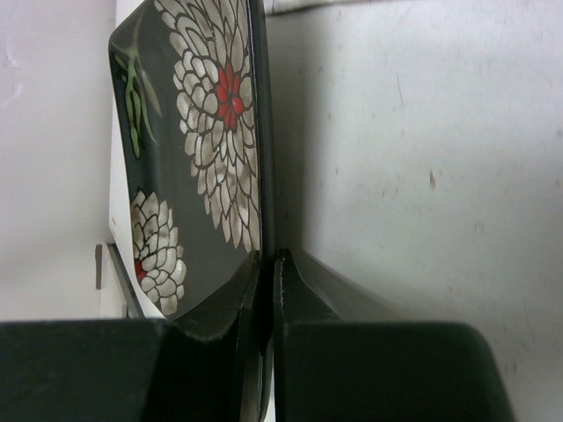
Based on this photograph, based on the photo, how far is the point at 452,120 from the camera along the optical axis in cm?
8.9

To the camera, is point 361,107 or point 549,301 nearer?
point 549,301

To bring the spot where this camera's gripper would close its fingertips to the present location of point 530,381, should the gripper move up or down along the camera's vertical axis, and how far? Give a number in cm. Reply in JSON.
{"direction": "down", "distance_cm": 1.8}

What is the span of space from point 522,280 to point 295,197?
87 millimetres

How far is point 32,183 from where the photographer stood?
20.09 inches

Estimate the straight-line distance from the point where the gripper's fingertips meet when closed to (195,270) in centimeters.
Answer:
8.6

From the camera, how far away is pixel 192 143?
7.81 inches

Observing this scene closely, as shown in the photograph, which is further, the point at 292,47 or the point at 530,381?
the point at 292,47

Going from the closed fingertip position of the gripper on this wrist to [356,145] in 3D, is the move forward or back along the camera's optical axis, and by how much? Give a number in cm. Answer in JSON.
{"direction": "back", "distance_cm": 3.2}

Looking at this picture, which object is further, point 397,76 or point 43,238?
point 43,238

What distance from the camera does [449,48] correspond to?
88 millimetres

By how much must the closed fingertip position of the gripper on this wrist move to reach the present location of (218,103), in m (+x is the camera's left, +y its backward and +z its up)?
(0.027, -0.022, 0.074)

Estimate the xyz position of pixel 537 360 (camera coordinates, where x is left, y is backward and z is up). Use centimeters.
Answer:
(-5.6, -7.6, -3.2)

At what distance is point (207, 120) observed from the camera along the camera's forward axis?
18.2cm

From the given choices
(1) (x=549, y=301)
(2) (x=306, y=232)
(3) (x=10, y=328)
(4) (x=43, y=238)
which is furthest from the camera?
(4) (x=43, y=238)

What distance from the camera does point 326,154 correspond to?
129 mm

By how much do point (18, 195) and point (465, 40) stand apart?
608 millimetres

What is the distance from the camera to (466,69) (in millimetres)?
85

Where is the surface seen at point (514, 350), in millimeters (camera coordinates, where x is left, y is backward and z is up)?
(-53, -79, -32)

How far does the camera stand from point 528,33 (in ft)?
0.242

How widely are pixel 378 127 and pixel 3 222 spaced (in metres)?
0.603

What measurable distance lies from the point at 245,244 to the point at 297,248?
0.032 m

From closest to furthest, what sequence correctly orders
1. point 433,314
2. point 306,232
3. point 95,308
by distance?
point 433,314 → point 306,232 → point 95,308

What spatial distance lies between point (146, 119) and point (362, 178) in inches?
6.66

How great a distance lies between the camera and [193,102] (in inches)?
7.41

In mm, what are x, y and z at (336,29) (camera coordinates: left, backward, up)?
(-19, -122, 65)

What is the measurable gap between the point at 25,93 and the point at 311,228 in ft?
1.688
